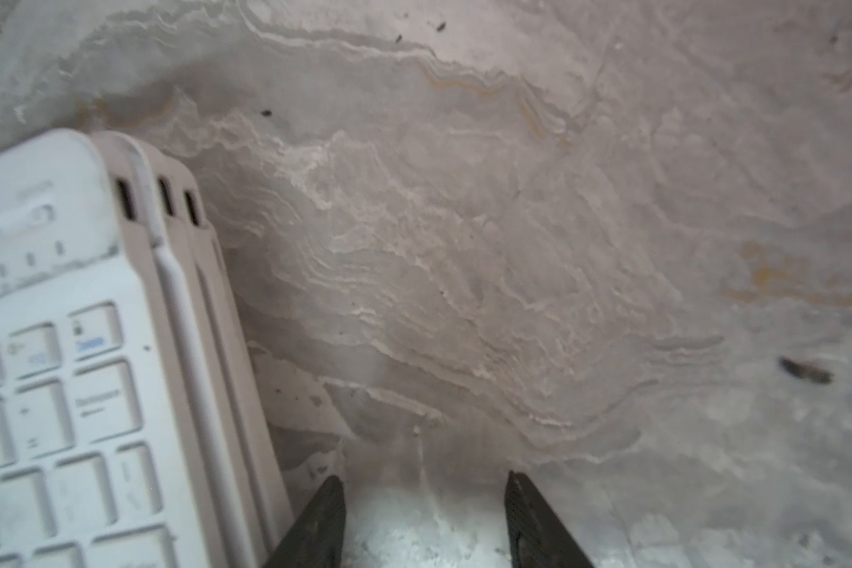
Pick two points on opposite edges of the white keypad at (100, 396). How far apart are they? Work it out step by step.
True size ≈ 1.5 cm
Opposite edges: (94, 370), (111, 437)
Size in the image = √((111 - 94)² + (437 - 370)²) = 69 px
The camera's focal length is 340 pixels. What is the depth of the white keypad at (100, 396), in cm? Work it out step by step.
Distance = focal length · true size / size in the image = 340 · 1.5 / 69 = 7.4 cm
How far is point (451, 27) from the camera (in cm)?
10.2
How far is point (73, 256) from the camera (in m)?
0.08
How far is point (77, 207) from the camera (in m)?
0.08
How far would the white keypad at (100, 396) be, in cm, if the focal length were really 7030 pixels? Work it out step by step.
Distance = focal length · true size / size in the image = 7030 · 1.5 / 69 = 152.8 cm
